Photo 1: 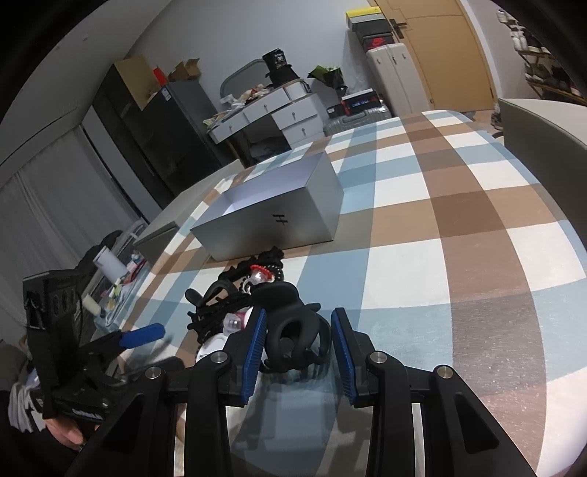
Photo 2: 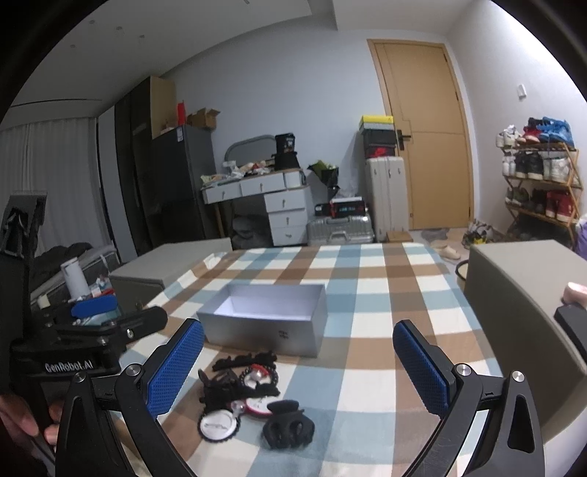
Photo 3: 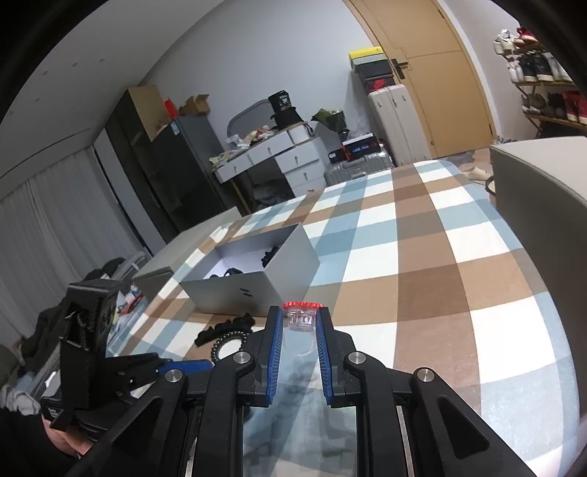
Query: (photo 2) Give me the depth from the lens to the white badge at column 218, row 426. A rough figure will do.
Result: Approximately 0.18 meters
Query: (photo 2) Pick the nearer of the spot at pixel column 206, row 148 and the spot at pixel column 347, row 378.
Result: The spot at pixel column 347, row 378
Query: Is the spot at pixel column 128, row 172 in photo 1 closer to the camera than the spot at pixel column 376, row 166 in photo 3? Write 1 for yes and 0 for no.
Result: 0
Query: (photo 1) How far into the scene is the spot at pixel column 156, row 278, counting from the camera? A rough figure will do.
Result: Approximately 0.42 meters
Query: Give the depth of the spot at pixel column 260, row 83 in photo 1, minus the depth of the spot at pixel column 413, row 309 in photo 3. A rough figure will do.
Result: 1.48 meters
